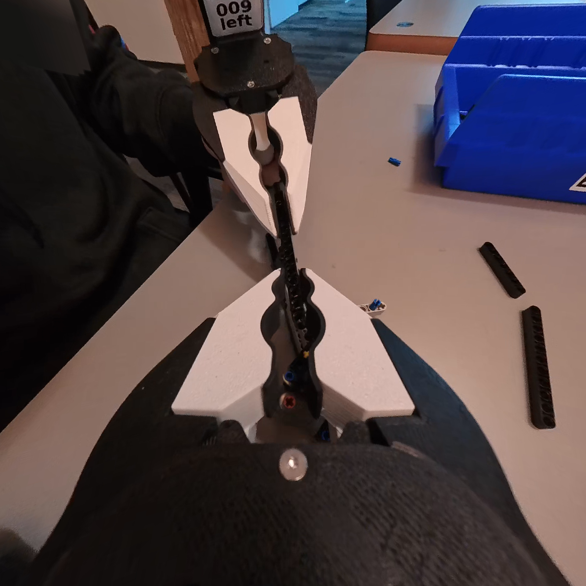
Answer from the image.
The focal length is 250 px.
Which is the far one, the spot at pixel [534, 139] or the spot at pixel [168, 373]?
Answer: The spot at pixel [534, 139]
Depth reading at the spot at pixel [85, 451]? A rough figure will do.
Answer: 6 inches
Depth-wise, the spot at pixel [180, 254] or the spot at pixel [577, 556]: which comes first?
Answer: The spot at pixel [577, 556]
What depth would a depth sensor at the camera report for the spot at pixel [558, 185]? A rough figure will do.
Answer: 9 inches
